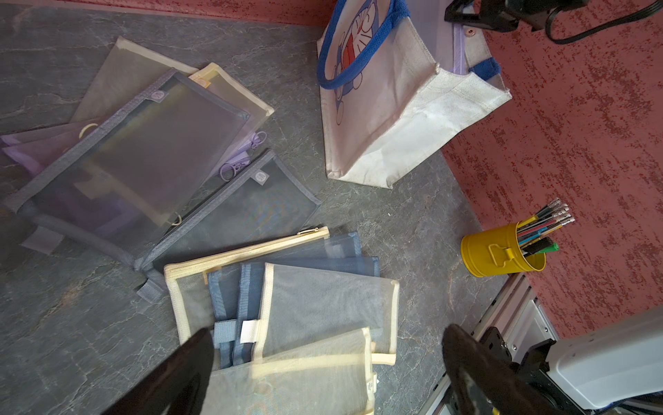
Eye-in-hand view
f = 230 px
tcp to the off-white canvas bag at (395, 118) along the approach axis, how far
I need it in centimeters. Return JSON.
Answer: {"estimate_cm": 24.5}
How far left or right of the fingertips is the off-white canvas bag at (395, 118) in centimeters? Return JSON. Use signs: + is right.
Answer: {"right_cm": 8.3}
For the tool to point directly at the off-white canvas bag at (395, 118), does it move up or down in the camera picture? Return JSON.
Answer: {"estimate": "up"}
